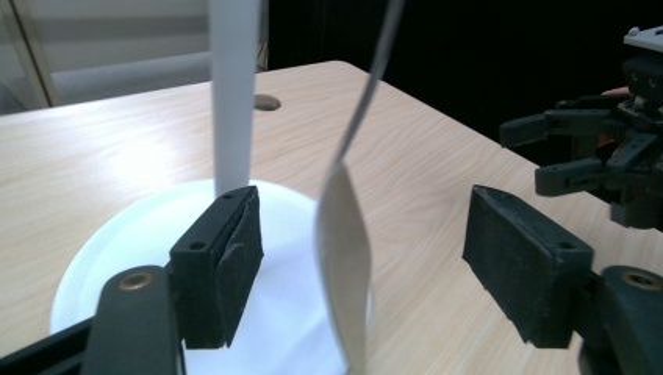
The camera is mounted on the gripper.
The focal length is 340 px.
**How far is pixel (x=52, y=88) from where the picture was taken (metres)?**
Roughly 1.187 metres.

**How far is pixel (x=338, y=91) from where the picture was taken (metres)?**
Roughly 0.547 metres.

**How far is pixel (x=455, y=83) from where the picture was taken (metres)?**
Roughly 1.034 metres.

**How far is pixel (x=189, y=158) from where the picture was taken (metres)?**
Roughly 0.348 metres.

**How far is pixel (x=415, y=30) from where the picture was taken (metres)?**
Roughly 1.064 metres.

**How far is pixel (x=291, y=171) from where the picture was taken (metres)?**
Roughly 0.366 metres.

